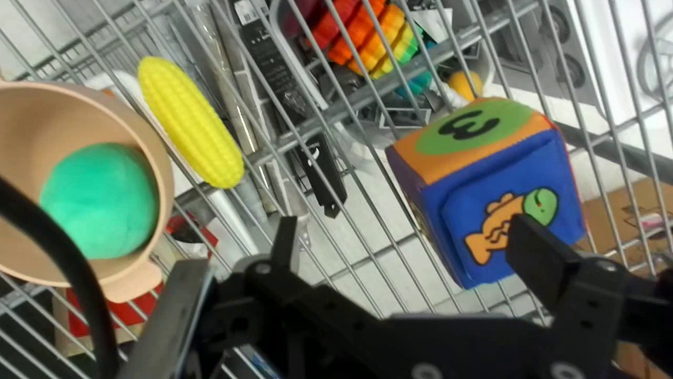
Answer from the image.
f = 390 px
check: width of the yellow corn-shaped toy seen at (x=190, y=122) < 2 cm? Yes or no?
No.
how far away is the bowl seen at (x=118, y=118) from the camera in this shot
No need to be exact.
20 cm.
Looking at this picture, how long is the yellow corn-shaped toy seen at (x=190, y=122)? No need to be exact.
9 cm.
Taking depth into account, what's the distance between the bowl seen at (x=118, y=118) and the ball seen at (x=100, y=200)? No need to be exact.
4 cm.
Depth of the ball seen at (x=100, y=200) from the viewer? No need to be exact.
21 cm.
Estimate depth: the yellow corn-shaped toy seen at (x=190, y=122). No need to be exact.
23 cm.
